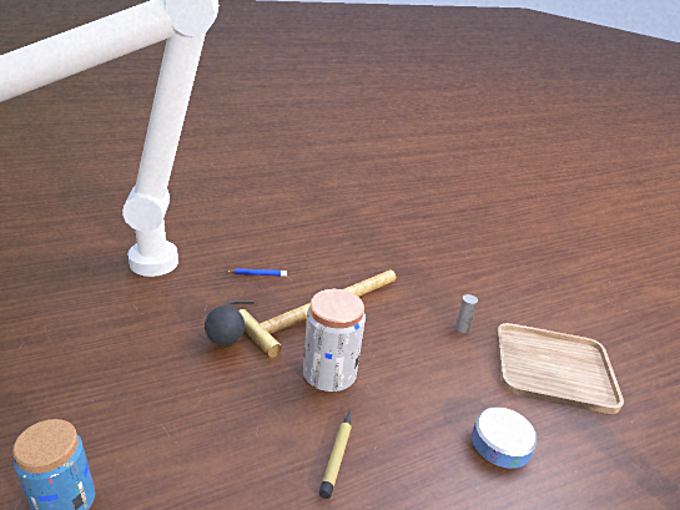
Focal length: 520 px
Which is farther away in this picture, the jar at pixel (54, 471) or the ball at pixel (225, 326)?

ball

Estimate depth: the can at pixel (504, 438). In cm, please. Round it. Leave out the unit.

72

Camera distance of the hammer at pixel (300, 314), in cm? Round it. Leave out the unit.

93

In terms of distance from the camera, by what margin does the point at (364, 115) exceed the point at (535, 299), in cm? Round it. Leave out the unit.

97

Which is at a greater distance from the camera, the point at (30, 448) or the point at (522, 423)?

point at (522, 423)

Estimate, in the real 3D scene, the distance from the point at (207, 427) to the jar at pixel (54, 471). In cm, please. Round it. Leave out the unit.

22

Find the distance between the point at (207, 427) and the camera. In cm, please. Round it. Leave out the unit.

73

